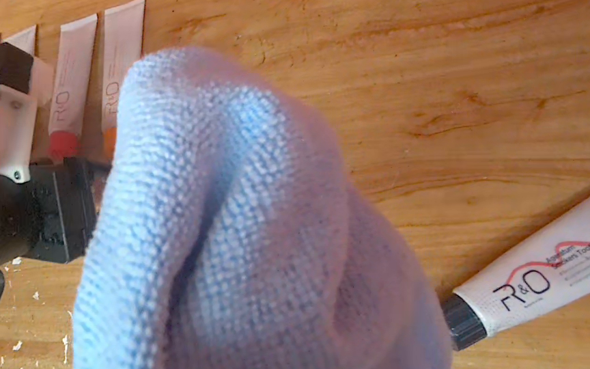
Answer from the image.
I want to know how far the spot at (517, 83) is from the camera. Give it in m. About 0.394 meters.
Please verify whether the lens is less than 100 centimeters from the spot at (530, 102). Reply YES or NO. YES.
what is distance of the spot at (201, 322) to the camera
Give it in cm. About 8.0 centimeters.
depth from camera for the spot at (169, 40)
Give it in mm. About 448 millimeters.
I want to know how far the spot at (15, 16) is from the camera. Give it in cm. About 49.3 centimeters.
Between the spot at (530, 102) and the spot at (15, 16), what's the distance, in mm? About 529 millimeters.
